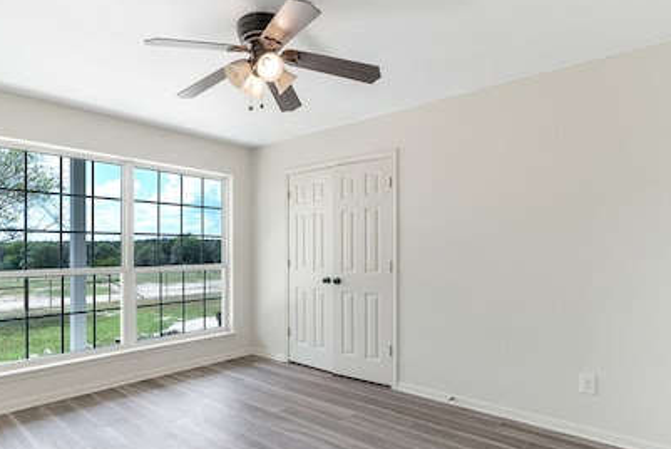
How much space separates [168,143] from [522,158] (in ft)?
10.5

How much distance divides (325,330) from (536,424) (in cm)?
194

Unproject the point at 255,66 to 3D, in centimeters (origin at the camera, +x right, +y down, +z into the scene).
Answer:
(-44, -82, 213)

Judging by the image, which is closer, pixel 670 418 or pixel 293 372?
pixel 670 418

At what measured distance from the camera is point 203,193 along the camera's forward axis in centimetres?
459

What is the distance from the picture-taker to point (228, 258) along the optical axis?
187 inches

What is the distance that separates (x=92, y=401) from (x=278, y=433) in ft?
5.40

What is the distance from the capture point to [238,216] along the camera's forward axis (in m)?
4.82

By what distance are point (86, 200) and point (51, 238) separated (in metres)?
0.47

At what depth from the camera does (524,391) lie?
319cm

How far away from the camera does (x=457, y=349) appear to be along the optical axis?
11.4ft

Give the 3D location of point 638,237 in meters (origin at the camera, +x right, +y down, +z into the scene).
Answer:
(1.83, 0.09, 2.91)

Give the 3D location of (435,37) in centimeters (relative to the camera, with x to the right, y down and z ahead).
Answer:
(55, -109, 261)

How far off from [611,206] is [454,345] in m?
1.46

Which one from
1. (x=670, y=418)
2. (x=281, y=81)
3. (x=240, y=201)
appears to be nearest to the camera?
(x=281, y=81)

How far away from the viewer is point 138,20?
7.02 ft

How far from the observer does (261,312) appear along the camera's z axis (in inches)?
190

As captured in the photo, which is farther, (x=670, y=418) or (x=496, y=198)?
(x=496, y=198)

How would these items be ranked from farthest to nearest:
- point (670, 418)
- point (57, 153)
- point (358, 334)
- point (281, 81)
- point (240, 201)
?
point (240, 201) > point (358, 334) > point (57, 153) > point (670, 418) > point (281, 81)

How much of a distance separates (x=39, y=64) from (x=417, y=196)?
3.05 m

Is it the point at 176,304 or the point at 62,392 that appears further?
the point at 176,304

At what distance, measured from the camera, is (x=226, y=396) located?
3.34 meters

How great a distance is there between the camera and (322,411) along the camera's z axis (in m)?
3.15
